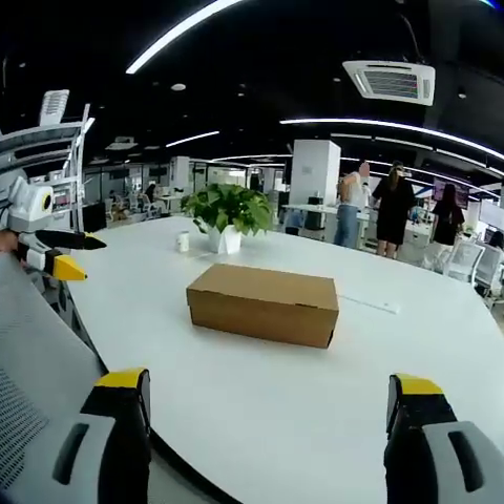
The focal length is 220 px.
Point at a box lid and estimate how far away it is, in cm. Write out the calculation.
Location: (271, 286)
Edge pixels: (201, 276), (335, 295)
Apparent span = √((335 − 201)² + (295 − 276)²) = 135 px
True span ≈ 29.2 cm
Depth = focal length × true span ÷ apparent span = 220 × 29.2 ÷ 135 = 47.6 cm
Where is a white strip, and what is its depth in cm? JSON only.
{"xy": [289, 121], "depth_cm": 391.4}
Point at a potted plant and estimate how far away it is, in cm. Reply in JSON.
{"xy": [226, 210], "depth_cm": 83.7}
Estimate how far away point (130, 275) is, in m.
0.67
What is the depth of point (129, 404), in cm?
6.4
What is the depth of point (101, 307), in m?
0.47
